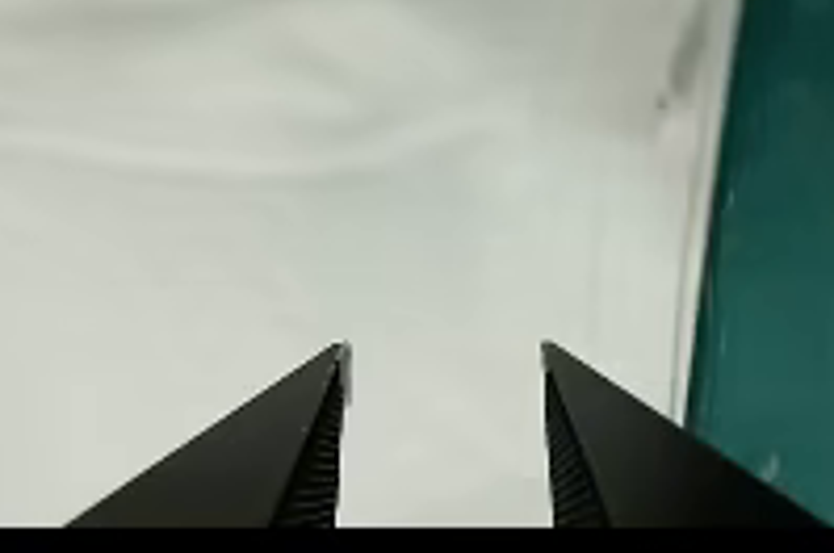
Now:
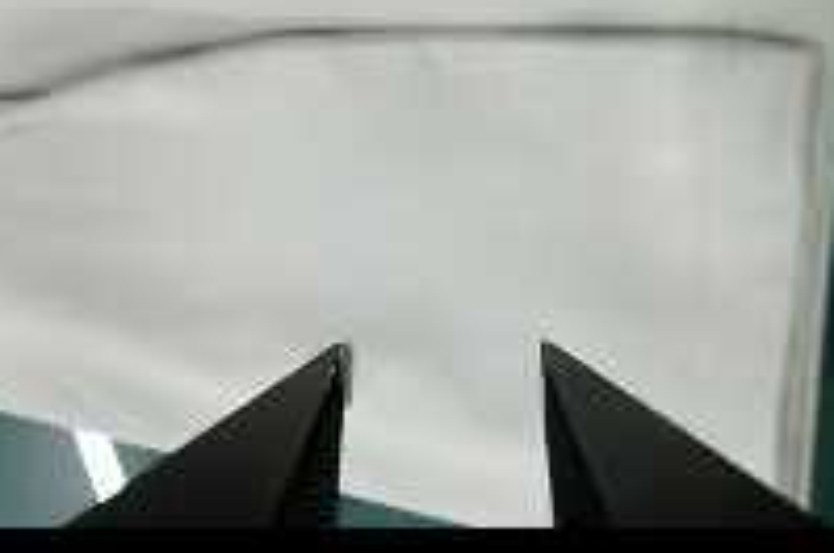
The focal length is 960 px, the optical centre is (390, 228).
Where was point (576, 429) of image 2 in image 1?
on the gripper
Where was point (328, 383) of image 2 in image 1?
on the gripper
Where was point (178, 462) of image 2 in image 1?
on the gripper
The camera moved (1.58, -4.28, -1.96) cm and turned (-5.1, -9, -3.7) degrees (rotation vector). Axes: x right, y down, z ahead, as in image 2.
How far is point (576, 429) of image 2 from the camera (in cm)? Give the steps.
In image 1: it moves with the camera, so can't triangulate
Depth by eye ≈ 14.2 cm
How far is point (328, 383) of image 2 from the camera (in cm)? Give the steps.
In image 1: it moves with the camera, so can't triangulate
Depth by eye ≈ 14.9 cm
